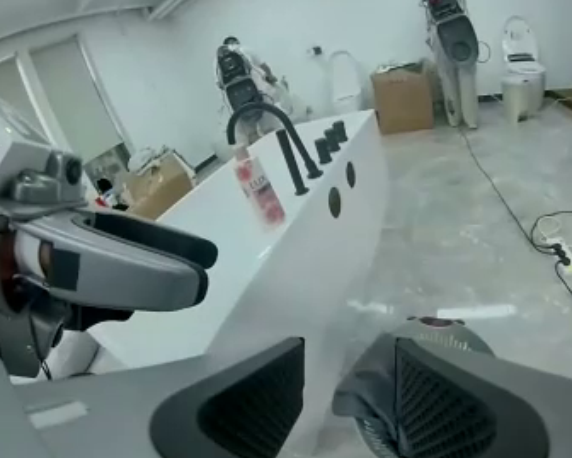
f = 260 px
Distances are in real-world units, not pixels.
(1) Please determine how far apart the spot at (426, 118) and the spot at (317, 174) are. A rough figure will do. Spell it out.
Solution: One hundred ninety-five centimetres
(2) What's the depth to the spot at (155, 108)? A rough figure will do. Spell it out.
Solution: Three hundred thirty-seven centimetres
(3) Tell me the distance between the camera and the spot at (377, 172). A rough figure will do. Spell it out.
Solution: One hundred twenty-four centimetres
(4) What's the camera depth reading for the spot at (317, 174)? A rough figure will do. Spell it out.
Solution: Seventy-seven centimetres
(5) The spot at (426, 118) vs the spot at (210, 62), which is nearer the lens?
Solution: The spot at (426, 118)
